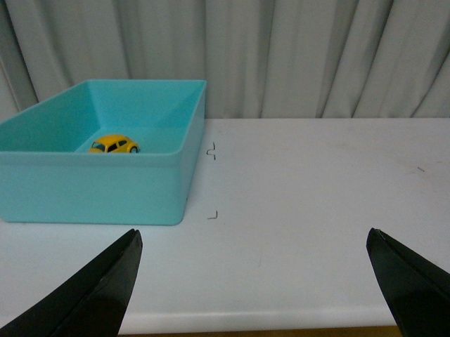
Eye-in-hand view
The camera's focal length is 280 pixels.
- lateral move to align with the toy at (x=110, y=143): 204 mm to the left
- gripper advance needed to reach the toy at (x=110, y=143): 362 mm
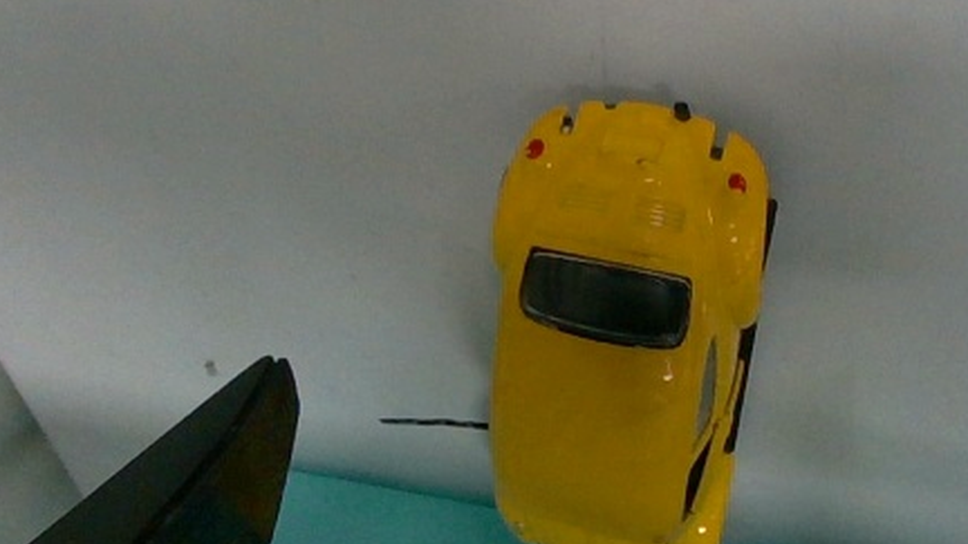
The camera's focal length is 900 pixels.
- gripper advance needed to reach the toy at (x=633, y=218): 36 mm
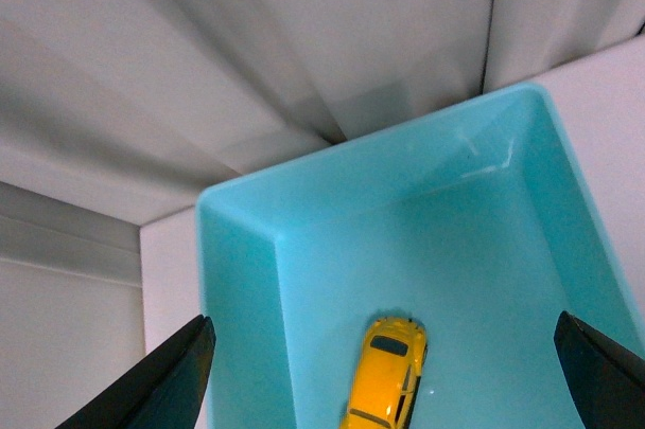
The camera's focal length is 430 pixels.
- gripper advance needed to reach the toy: 104 mm
